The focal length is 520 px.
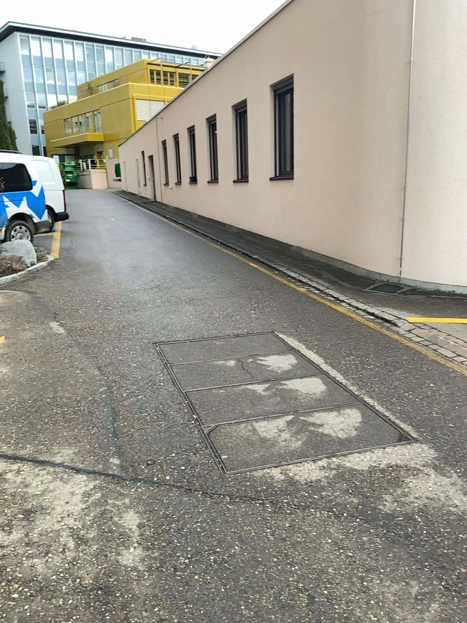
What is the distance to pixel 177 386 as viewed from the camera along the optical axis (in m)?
3.83

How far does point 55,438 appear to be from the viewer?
10.0 ft

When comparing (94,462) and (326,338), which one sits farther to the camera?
(326,338)

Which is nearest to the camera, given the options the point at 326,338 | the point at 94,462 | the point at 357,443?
the point at 94,462

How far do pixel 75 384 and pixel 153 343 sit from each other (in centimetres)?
105

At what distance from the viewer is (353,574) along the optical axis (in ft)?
6.67

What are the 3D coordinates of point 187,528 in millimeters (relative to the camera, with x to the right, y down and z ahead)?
(-199, 984, 2285)

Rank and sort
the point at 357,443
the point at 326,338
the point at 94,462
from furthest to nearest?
1. the point at 326,338
2. the point at 357,443
3. the point at 94,462

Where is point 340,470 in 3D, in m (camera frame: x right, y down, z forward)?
(0.58, 0.88, 2.77)

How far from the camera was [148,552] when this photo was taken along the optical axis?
2131 mm

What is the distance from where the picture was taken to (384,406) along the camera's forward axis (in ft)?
11.5

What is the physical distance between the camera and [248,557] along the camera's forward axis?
2.11 meters

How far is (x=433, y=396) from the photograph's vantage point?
144 inches

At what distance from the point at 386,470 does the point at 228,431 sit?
0.95 metres

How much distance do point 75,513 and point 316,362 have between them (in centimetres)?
244

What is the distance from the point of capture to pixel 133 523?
2312 mm

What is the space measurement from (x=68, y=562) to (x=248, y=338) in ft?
9.91

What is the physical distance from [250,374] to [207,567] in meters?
2.07

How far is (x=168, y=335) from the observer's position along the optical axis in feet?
16.3

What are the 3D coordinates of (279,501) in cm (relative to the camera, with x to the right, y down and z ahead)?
(23, 94, 249)

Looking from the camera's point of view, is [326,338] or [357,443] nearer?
[357,443]

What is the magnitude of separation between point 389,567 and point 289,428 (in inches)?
47.6
